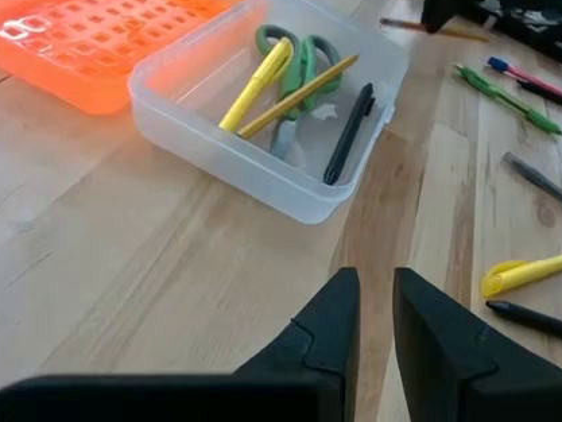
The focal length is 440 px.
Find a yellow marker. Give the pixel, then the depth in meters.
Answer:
(250, 84), 0.300 meters

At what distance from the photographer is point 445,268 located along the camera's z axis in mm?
261

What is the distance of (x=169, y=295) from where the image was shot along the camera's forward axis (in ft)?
0.671

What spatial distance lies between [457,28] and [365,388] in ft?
1.752

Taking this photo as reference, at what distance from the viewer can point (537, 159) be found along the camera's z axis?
38.9 cm

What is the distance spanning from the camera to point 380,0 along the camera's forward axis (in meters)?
0.547

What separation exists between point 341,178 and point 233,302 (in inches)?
4.48

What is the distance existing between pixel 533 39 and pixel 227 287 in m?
0.638

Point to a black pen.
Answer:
(349, 130)

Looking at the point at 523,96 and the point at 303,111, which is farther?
the point at 523,96

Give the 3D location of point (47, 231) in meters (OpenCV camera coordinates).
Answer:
(-0.104, 0.009, 0.211)

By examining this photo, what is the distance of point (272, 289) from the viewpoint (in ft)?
0.724

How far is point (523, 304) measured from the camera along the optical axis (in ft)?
0.847

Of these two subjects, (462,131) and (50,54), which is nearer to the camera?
(50,54)

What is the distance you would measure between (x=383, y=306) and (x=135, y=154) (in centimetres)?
16.1

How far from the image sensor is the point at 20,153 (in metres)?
0.237

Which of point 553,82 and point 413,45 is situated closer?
point 413,45

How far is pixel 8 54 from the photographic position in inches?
10.04

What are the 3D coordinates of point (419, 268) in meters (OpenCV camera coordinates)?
(0.084, 0.035, 0.255)
